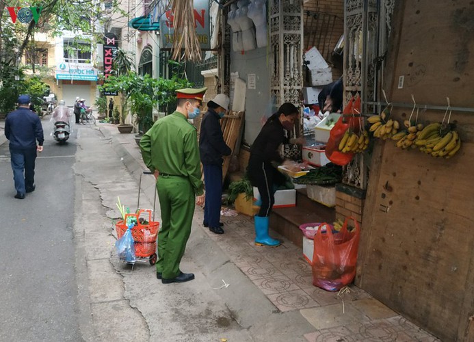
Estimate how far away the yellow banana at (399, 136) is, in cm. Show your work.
Edge pixels: (392, 139), (405, 131)
Real size ≈ 12.6 cm
Apparent size = √((405 - 392)² + (139 - 131)²) = 15 px
Focal length ≈ 480 px
Distance = focal length · real size / apparent size = 480 · 12.6 / 15 = 403.2 cm
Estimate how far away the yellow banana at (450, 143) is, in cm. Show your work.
Edge pixels: (456, 131), (446, 151)
Real size ≈ 16.1 cm
Apparent size = √((456 - 446)² + (151 - 131)²) = 22 px
Distance = focal length · real size / apparent size = 480 · 16.1 / 22 = 351.3 cm
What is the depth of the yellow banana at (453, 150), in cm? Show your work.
Edge pixels: (460, 140), (446, 158)
Real size ≈ 17.0 cm
Apparent size = √((460 - 446)² + (158 - 140)²) = 23 px
Distance = focal length · real size / apparent size = 480 · 17.0 / 23 = 354.8 cm
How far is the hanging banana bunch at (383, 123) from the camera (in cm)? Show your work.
Edge pixels: (372, 135), (397, 120)
Real size ≈ 25.8 cm
Apparent size = √((397 - 372)² + (135 - 120)²) = 29 px
Distance = focal length · real size / apparent size = 480 · 25.8 / 29 = 427.0 cm
